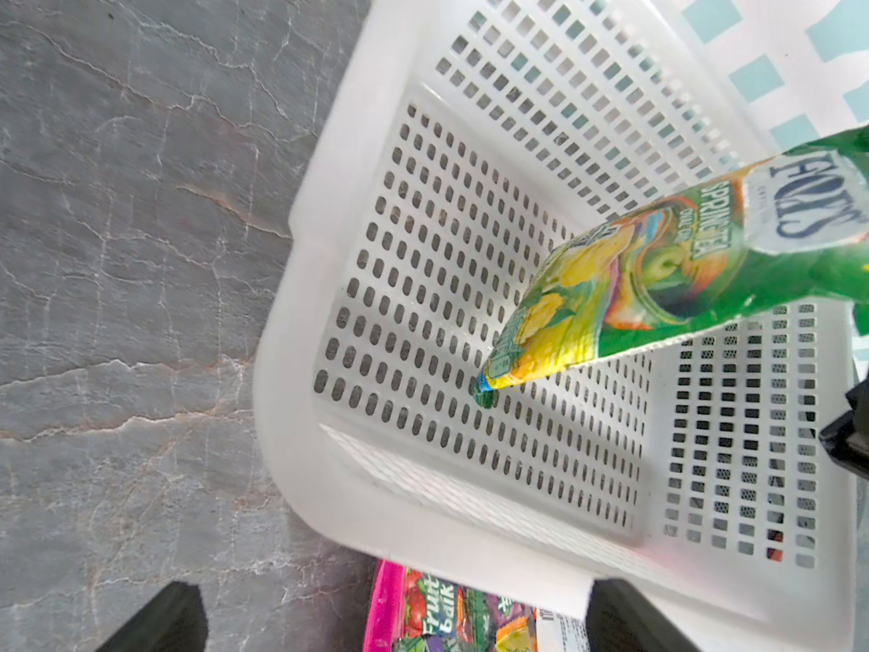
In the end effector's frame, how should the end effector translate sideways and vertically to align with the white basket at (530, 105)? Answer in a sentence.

To line the gripper up with the white basket at (530, 105) in its own frame, it should move 8.1cm right and 8.7cm up.

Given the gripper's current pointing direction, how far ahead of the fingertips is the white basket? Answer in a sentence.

Moving straight along its axis, the tool tip reaches the level of the white basket after 23.3cm.

